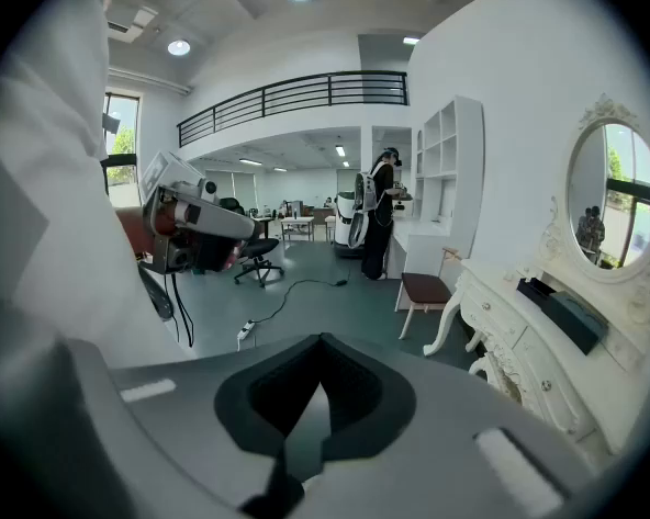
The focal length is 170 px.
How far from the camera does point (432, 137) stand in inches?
54.52

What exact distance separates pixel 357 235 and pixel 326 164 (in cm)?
373.0

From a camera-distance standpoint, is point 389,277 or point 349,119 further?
point 349,119

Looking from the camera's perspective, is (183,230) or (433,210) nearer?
(183,230)

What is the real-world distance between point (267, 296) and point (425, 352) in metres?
1.568

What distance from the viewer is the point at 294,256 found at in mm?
2838

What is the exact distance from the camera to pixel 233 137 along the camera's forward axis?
9.578 feet

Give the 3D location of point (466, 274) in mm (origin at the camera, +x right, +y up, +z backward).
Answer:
(750, -83, -730)

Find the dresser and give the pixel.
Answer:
[511, 335]

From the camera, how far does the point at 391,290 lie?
1.824 m

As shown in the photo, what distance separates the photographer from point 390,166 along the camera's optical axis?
5.214 ft

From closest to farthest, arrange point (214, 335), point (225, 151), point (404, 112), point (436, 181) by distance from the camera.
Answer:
point (214, 335), point (436, 181), point (404, 112), point (225, 151)

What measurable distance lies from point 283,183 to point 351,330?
16.731 feet

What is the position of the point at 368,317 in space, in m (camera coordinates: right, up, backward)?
(0.393, -0.528, -1.438)

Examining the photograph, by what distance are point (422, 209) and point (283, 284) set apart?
1884 mm

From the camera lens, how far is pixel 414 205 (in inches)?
78.61

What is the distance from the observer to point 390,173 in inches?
62.94

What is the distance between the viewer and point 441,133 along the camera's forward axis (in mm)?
1103
